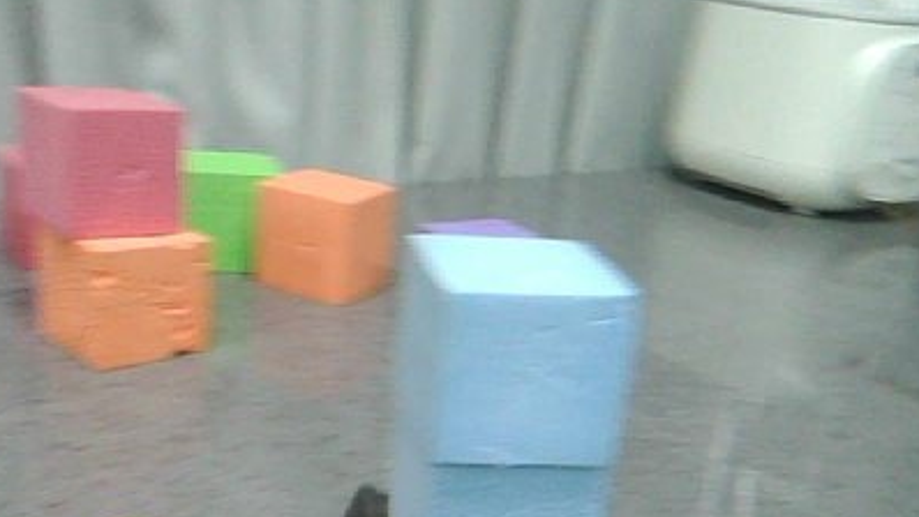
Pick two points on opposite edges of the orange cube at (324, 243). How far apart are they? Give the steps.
Physical span ~ 8.0 cm
Endpoints: (320, 297), (331, 171)
Span in pixels = sqrt((331 - 320)**2 + (297 - 171)**2) = 126 px
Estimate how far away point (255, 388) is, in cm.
54.2
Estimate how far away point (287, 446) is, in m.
0.489
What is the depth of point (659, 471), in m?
0.501
